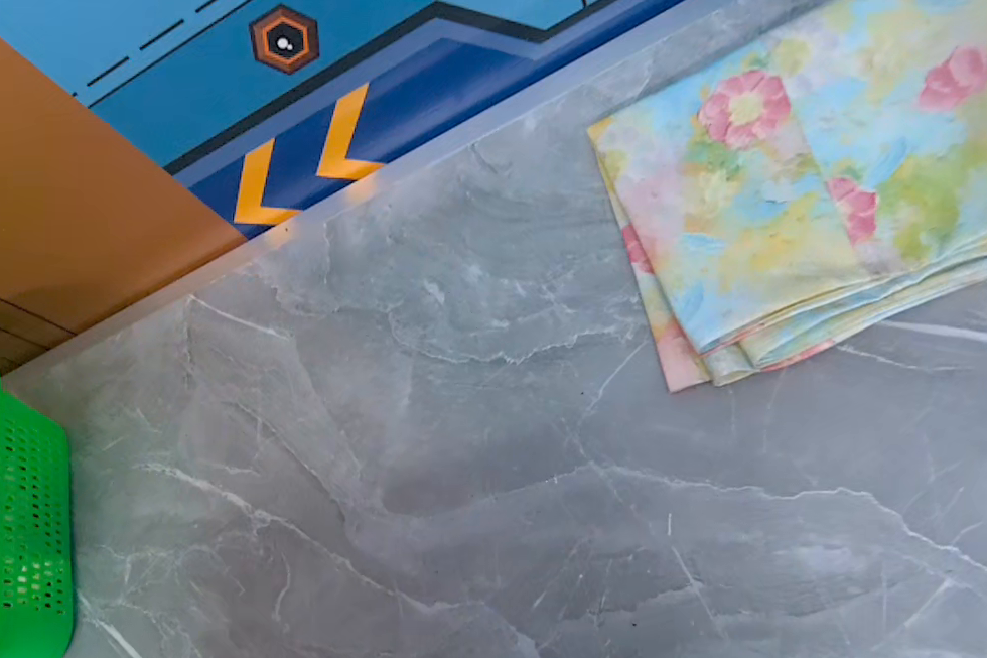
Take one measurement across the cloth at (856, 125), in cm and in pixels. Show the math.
Physical size ~ 17.3 cm
Opposite edges: (804, 15), (938, 295)
Apparent size = sqrt((938 - 804)**2 + (295 - 15)**2) = 310 px
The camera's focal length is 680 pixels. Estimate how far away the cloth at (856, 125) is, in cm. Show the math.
Distance from the camera = focal length * physical size / apparent size = 680 * 17.3 / 310 = 37.9 cm
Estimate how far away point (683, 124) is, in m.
0.42
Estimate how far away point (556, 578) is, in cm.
39.7
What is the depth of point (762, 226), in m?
0.39
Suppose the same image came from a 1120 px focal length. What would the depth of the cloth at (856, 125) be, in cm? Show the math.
Distance from the camera = focal length * physical size / apparent size = 1120 * 17.3 / 310 = 62.5 cm
